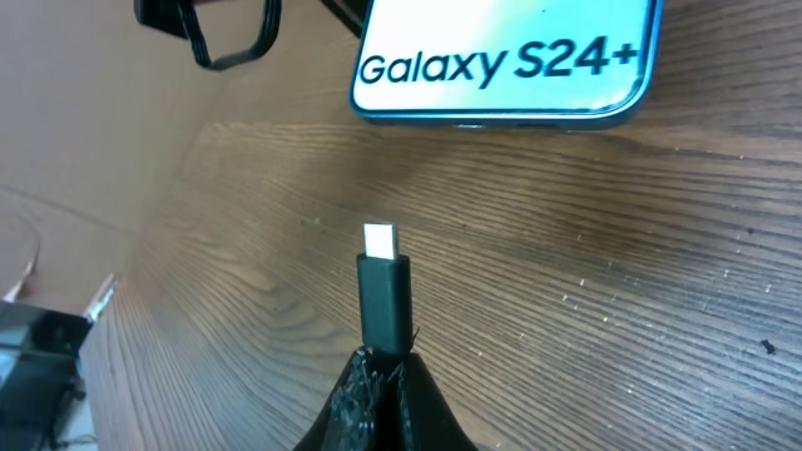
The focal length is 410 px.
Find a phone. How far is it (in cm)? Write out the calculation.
Location: (471, 63)
Edge pixels: (356, 65), (653, 65)
Size in pixels = 653 - 356 = 297 px
Actual size ≈ 7.2 cm
Depth = focal length × actual size / size in pixels = 410 × 7.2 / 297 = 9.9 cm
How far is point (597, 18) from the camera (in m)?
0.085
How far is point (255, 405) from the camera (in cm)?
30.2
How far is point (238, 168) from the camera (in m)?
0.504
